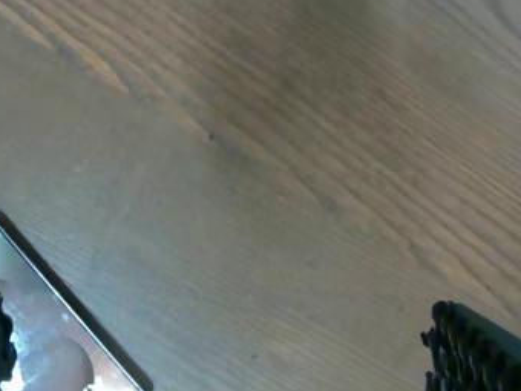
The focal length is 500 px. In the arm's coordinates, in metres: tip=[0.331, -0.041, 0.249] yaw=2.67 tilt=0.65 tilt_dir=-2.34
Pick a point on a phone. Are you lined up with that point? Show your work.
Phone: at (71, 390)
Going straight down, the gripper lands at: (147, 260)
Offset right in the image ≈ -0.046 m
Offset up in the image ≈ -0.082 m
Image right, in the arm's axes = (cos(yaw), sin(yaw)) = (cos(2.67), sin(2.67)) = (-0.891, 0.454)
Image up, in the arm's axes = (-sin(yaw), cos(yaw)) = (-0.454, -0.891)
Move = offset right × image right + offset up × image up = -0.046 × (-0.891, 0.454) + (-0.082) × (-0.454, -0.891) = (0.078, 0.052) m
Goal = tip + move = (0.331, -0.041) + (0.078, 0.052) = (0.409, 0.011) m
Length of the move = √(0.078² + 0.052²) = 0.094 m
Lined up (within 0.02 m)? 0.094 ≥ 0.02, so no
